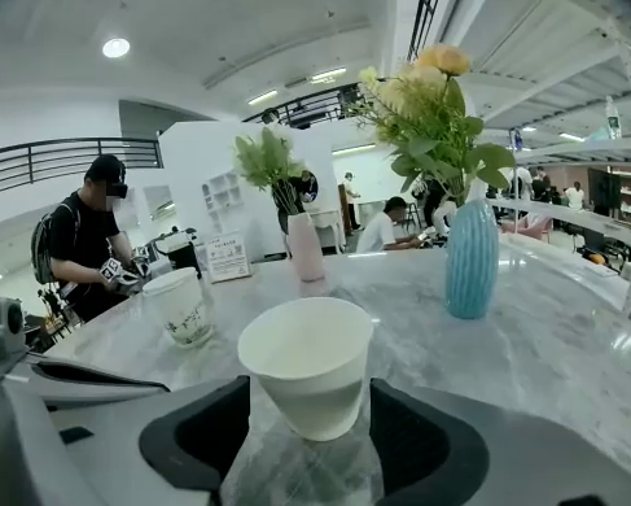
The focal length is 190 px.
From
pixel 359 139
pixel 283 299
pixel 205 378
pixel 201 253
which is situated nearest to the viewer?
pixel 205 378

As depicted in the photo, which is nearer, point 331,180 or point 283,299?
point 283,299

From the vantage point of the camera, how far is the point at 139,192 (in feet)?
10.747

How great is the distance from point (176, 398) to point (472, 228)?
23.9 cm

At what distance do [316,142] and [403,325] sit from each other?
3881 mm

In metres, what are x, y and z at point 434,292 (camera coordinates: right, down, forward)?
(0.167, 0.050, 0.248)

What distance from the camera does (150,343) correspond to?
9.06 inches

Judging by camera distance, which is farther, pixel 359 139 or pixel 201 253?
pixel 359 139

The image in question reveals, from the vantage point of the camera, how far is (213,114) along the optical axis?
4831 mm

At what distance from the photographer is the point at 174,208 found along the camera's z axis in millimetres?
3835

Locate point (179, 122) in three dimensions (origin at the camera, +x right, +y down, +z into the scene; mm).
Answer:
(-2874, -2974, 3455)

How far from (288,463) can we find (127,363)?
0.276 metres

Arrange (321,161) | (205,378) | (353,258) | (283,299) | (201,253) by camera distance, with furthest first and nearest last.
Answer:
(321,161) > (201,253) > (353,258) > (283,299) > (205,378)

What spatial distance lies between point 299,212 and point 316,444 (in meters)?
0.352

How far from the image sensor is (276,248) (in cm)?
372.9

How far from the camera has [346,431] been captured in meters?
0.093

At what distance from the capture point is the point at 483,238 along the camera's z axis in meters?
0.155

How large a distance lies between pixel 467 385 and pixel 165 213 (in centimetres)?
521.6

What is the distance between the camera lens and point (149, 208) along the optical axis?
347.7 centimetres

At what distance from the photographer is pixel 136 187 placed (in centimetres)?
322.8

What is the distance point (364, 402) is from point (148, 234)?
16.055 ft

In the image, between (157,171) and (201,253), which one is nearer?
(201,253)

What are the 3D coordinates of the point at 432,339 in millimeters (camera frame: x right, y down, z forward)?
(115, 80, 164)
